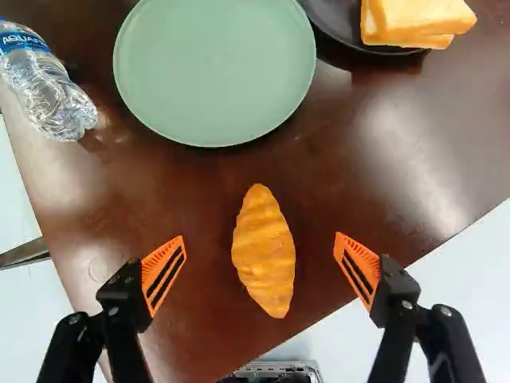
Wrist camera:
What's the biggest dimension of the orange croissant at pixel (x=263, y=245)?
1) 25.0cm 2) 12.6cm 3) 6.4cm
2
